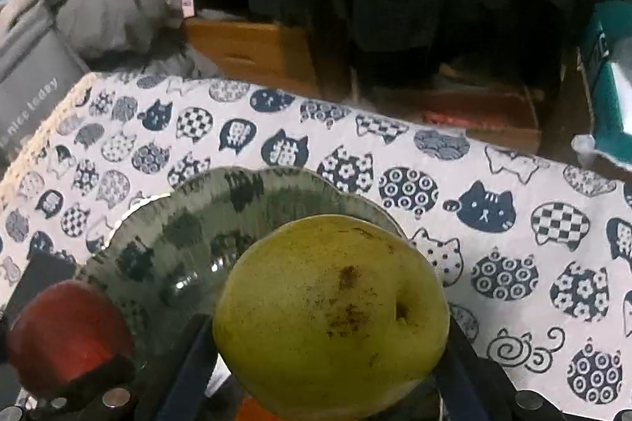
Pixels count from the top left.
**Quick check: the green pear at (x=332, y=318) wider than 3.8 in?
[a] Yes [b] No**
b

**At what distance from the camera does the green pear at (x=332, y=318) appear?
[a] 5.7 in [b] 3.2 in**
b

